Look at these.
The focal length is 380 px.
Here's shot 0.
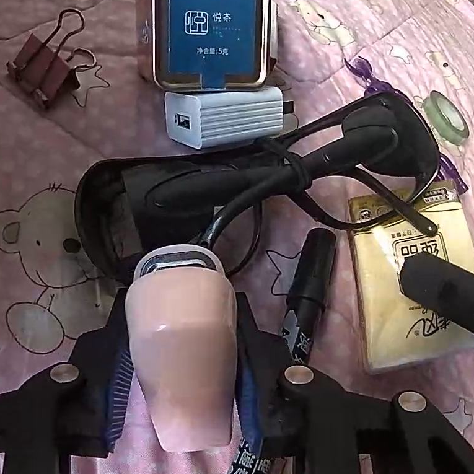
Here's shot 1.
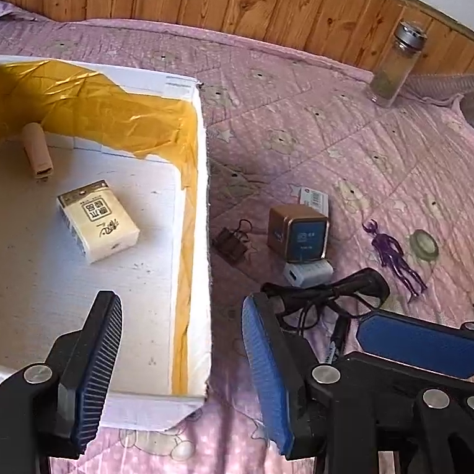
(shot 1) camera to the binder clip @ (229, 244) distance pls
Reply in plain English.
The binder clip @ (229, 244) is at a depth of 15.3 in.

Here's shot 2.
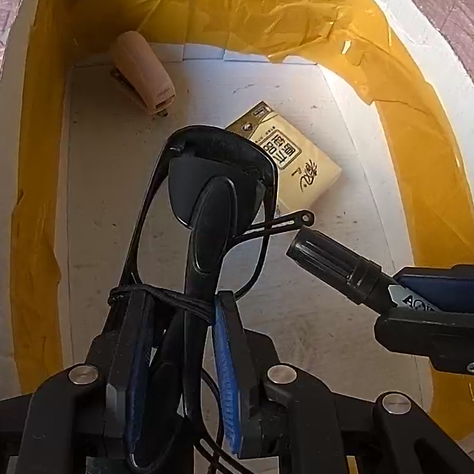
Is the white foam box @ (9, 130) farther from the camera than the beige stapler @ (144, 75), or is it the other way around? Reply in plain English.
Between the white foam box @ (9, 130) and the beige stapler @ (144, 75), the object deeper in the scene is the beige stapler.

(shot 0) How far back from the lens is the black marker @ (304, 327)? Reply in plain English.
The black marker @ (304, 327) sits 5.0 in from the camera.

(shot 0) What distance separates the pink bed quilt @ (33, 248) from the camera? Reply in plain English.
The pink bed quilt @ (33, 248) is at a depth of 4.9 in.

